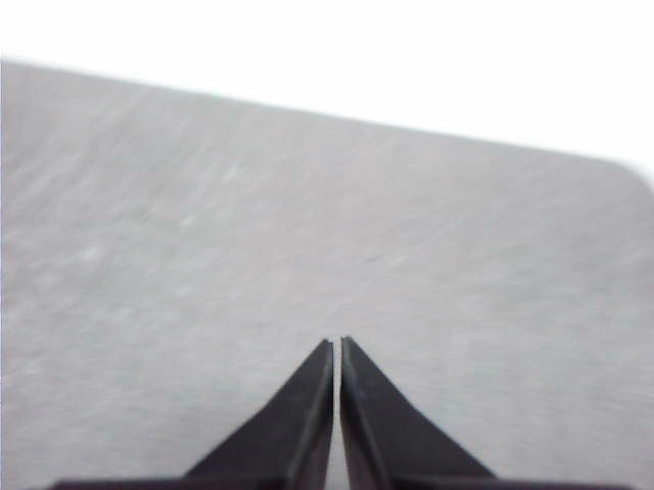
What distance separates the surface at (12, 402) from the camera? 30.4 centimetres
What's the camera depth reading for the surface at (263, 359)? 35.2 centimetres
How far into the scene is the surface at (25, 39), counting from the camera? 64.2 centimetres
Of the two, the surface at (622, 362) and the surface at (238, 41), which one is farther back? the surface at (238, 41)
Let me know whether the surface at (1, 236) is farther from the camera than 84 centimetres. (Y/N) N
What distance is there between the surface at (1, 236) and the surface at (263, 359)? 26.7 centimetres
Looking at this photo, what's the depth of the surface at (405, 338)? 38.3 centimetres
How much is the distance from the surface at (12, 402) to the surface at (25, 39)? 56.1 centimetres
